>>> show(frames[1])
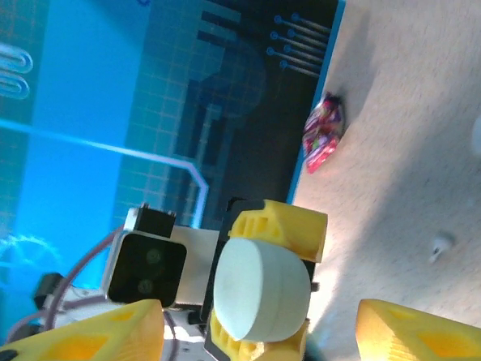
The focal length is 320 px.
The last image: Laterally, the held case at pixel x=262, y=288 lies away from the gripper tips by 1 millimetre to the right.
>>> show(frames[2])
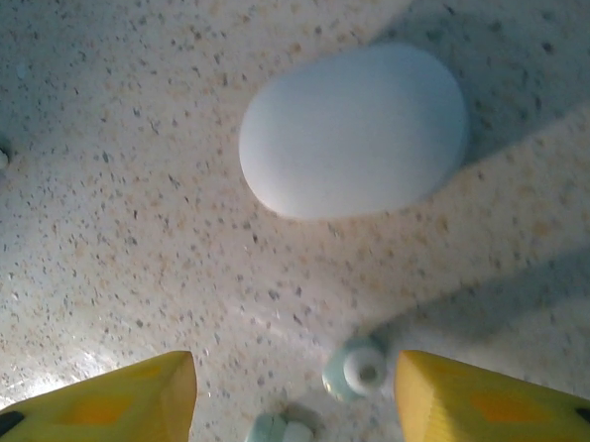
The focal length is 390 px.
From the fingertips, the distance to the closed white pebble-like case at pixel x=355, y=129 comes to 60 millimetres.
